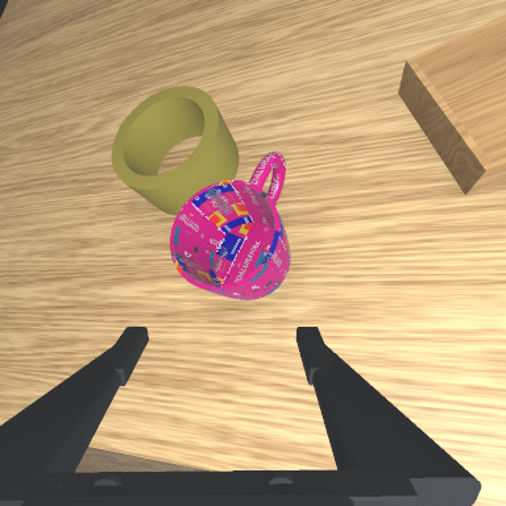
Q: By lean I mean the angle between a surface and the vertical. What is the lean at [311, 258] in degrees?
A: roughly 90°
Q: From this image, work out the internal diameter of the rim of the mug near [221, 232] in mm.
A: roughly 66 mm
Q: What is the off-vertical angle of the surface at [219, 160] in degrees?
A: roughly 0°
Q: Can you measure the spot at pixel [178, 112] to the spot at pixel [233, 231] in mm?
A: roughly 122 mm
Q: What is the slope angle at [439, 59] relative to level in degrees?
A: roughly 90°
